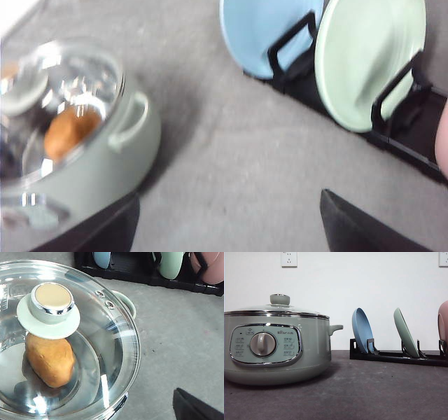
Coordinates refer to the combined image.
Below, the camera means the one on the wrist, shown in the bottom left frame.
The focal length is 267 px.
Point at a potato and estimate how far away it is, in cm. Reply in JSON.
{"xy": [50, 359], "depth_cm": 34.6}
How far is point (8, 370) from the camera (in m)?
0.394
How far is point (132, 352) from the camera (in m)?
0.345
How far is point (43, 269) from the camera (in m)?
0.394
